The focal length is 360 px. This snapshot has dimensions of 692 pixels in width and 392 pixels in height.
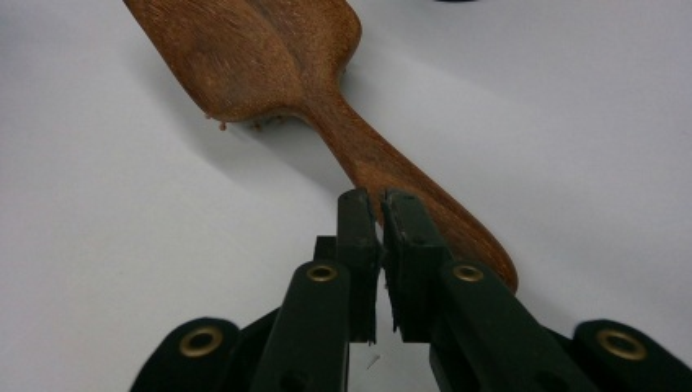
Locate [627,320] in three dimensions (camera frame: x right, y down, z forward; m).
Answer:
(0.092, 0.041, 0.115)

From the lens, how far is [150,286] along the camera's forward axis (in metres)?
0.148

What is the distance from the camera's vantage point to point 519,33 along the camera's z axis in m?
0.177

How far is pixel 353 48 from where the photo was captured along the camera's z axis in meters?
0.152

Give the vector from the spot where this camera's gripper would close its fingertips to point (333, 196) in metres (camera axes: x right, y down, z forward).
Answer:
(-0.014, -0.006, 0.040)

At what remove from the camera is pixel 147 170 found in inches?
6.90

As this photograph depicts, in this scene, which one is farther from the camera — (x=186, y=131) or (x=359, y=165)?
(x=186, y=131)

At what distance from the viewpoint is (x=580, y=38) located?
16.9 cm

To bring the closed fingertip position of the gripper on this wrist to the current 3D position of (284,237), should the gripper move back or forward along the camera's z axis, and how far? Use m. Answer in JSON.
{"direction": "forward", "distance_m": 0.035}

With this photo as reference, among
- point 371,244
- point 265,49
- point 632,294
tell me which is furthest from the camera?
point 265,49

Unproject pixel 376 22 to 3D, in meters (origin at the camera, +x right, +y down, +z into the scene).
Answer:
(0.017, -0.097, 0.197)

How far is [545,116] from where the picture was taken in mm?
153

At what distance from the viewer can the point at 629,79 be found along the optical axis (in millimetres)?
155

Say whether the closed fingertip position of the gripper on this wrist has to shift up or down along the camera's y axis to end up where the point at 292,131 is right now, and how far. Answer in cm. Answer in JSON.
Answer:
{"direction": "up", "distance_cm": 3.7}

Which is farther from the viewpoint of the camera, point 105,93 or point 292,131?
point 105,93

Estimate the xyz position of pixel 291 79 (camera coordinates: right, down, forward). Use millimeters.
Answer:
(-21, -45, 139)

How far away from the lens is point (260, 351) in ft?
0.204

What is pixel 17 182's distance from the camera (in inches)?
7.29

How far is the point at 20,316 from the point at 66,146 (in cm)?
8.9

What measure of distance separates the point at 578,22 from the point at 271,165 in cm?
16.6

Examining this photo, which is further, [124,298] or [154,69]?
[154,69]

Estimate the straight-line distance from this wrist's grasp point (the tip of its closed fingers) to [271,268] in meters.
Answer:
0.054

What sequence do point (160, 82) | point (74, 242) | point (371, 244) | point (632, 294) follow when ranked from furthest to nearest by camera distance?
point (160, 82) → point (74, 242) → point (632, 294) → point (371, 244)

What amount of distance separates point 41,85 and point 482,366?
28.1 cm

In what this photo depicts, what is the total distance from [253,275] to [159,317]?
0.135 feet

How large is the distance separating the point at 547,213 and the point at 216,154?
0.148m

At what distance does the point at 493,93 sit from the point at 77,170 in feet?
0.693
